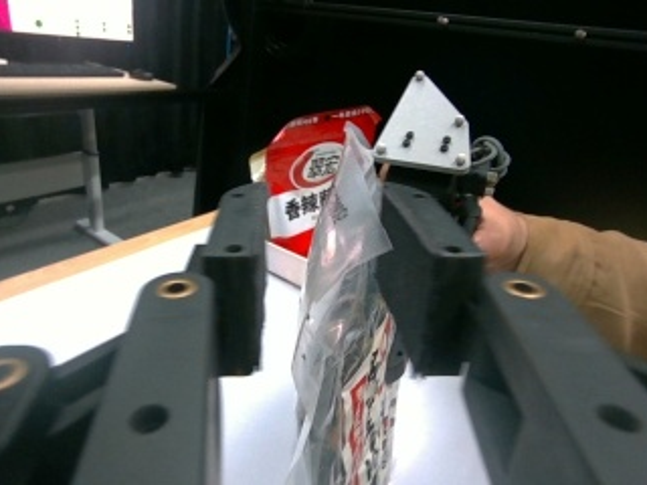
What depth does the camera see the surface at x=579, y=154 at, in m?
0.910 m

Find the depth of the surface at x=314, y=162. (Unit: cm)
54.3 cm

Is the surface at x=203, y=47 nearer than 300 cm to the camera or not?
Yes

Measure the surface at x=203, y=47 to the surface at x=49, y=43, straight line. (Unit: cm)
89.7 cm

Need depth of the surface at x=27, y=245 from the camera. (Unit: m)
1.817 m

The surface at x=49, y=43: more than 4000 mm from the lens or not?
No

